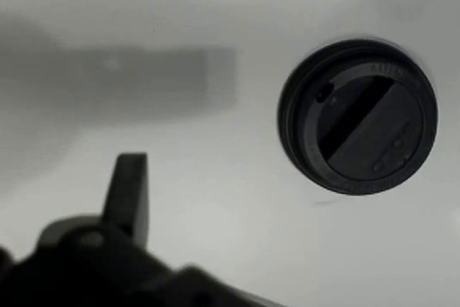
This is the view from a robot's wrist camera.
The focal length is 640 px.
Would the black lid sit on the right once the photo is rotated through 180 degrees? no
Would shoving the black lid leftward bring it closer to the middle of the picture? yes
